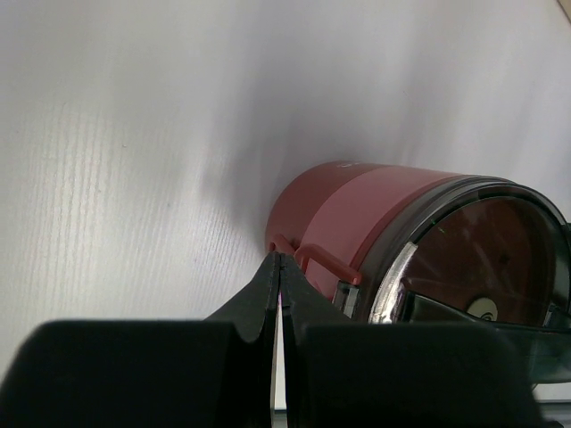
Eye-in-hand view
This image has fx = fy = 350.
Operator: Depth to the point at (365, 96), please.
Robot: about 0.328 m
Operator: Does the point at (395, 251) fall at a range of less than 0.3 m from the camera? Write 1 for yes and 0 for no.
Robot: 1
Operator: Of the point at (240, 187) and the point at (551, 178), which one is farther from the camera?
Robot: the point at (551, 178)
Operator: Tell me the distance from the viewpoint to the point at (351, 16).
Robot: about 0.306 m
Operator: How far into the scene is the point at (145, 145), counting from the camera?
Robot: about 0.275 m
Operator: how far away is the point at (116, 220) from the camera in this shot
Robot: about 0.281 m
